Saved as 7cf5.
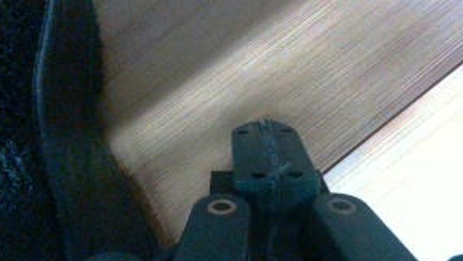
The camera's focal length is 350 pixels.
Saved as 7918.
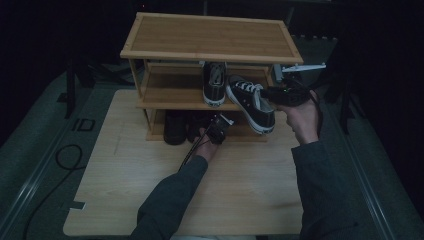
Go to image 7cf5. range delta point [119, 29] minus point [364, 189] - 47 mm.
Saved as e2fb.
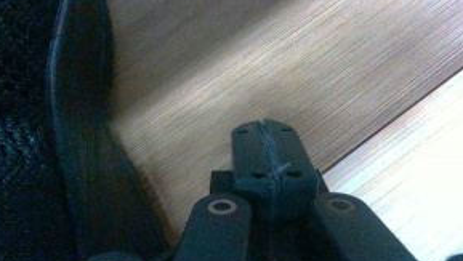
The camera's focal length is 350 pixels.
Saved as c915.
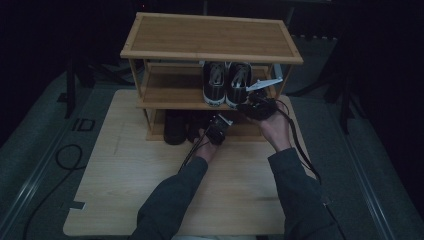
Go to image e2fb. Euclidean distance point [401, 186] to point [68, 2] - 127 mm.
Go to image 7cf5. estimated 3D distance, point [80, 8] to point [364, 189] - 128 mm.
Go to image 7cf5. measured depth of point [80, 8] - 143 mm.
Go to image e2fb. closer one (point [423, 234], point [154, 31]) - Point [423, 234].
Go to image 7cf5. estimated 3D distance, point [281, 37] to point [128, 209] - 82 mm.
